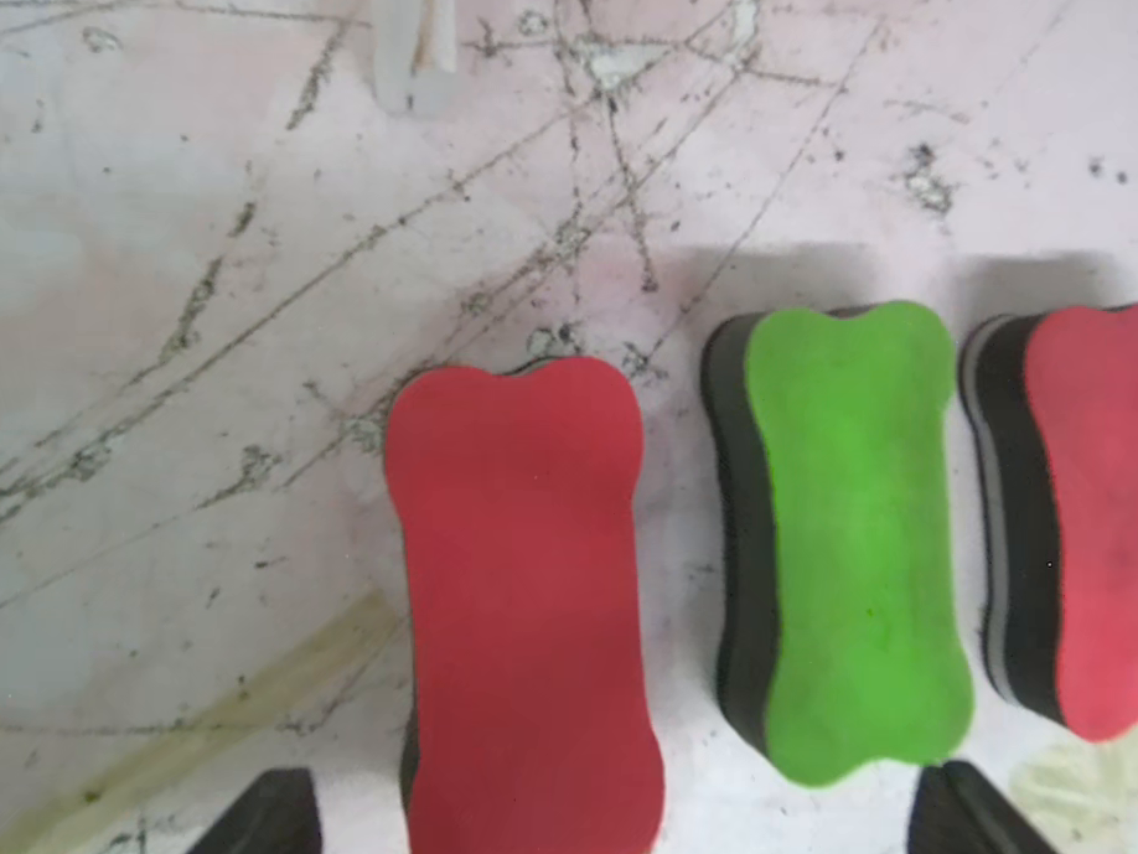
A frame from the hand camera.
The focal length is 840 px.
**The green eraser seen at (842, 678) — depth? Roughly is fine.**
Somewhere near 13 centimeters.

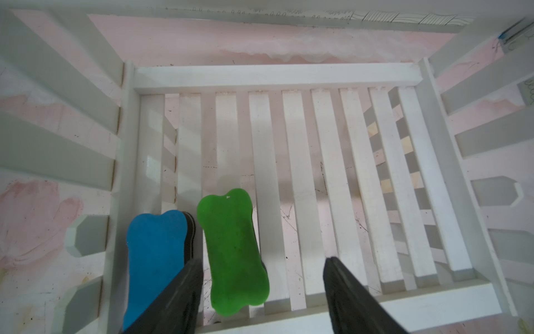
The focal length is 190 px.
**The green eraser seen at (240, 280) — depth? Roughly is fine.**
Somewhere near 12 centimeters.

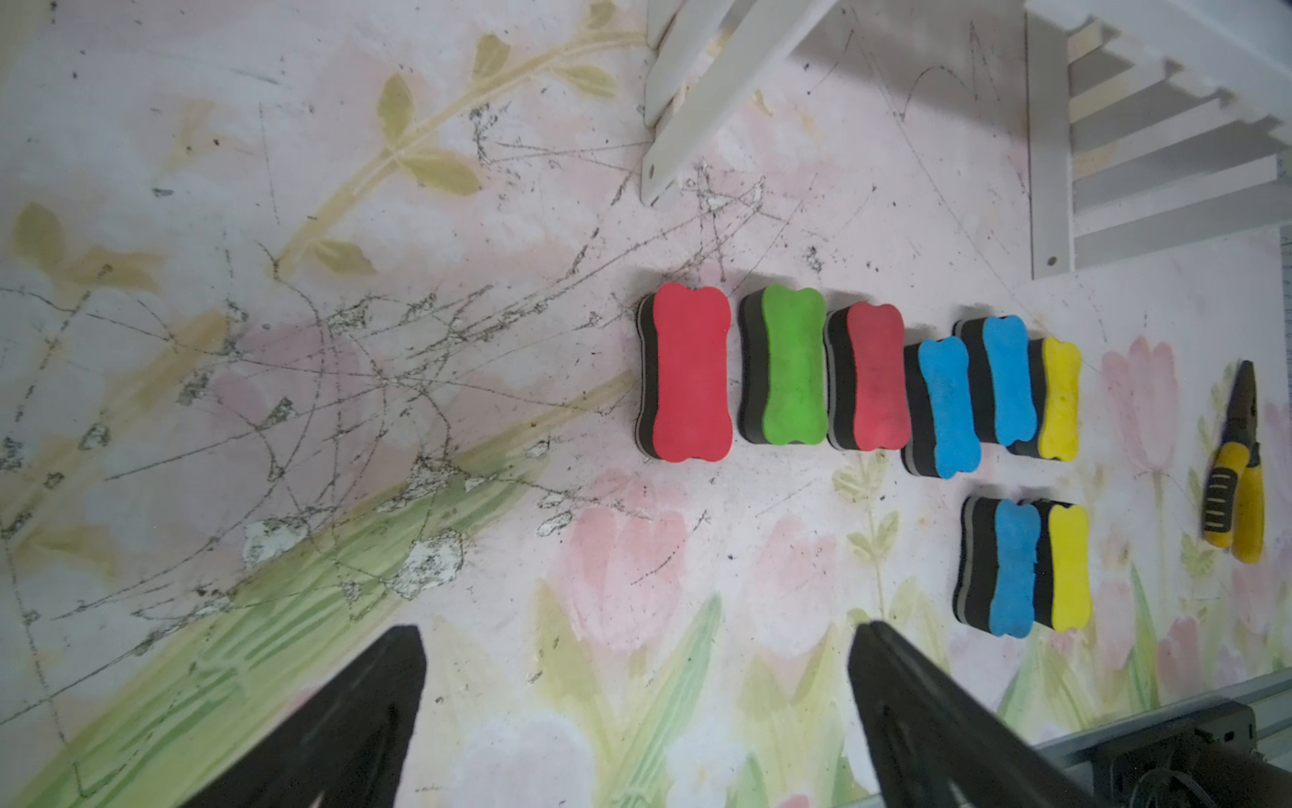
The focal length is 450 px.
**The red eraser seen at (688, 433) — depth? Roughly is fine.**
Somewhere near 19 centimeters.

